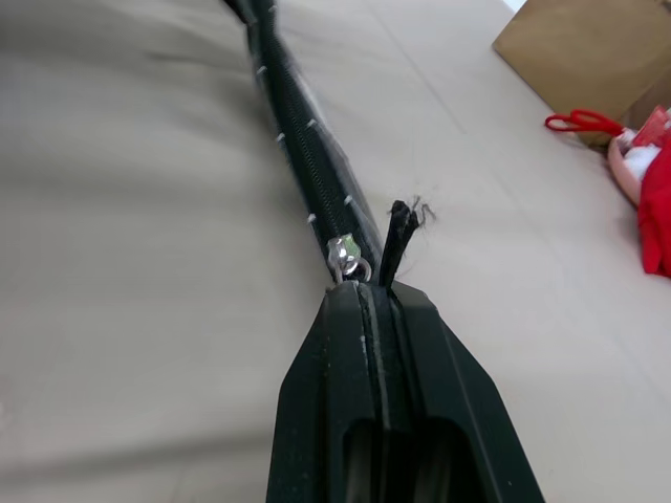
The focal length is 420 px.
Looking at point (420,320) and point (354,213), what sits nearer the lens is point (420,320).
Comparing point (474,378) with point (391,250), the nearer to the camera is point (474,378).
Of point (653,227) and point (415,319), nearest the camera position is point (415,319).
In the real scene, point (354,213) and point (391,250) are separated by 0.031 metres, point to point.
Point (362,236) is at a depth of 0.119 metres.
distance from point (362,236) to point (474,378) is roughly 0.062 metres
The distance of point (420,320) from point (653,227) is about 0.477 metres.
